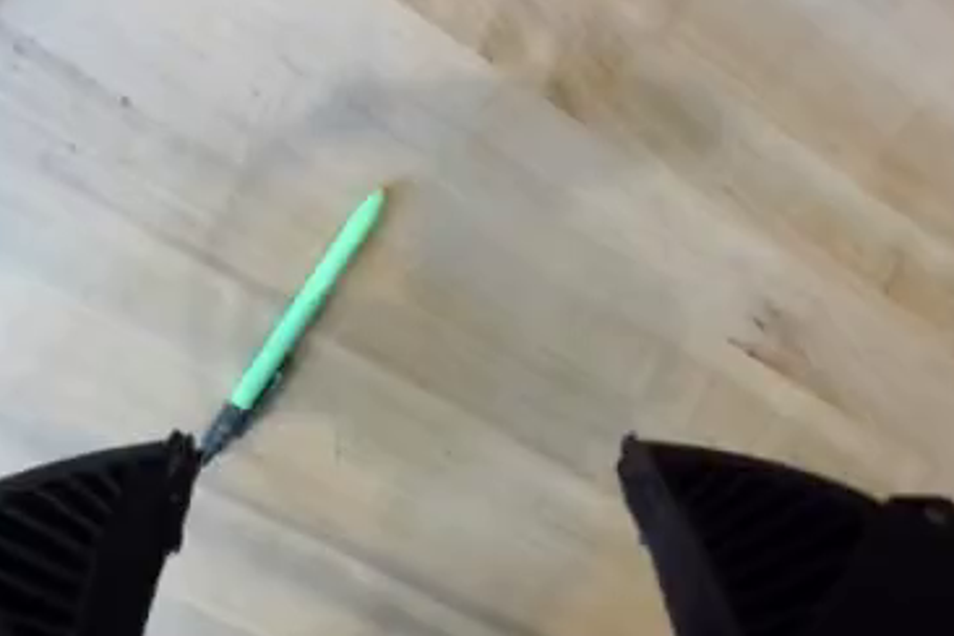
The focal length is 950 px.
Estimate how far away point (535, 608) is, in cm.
48.5
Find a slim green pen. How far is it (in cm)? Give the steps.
Position in the image: (298, 316)
Opposite edges: (209, 457), (379, 188)
Size in pixels = sqrt((379 - 209)**2 + (457 - 188)**2) = 318 px
True size ~ 14.3 cm
Distance = focal length * true size / size in pixels = 950 * 14.3 / 318 = 42.7 cm
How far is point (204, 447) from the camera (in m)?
0.435
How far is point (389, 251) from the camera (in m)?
0.425
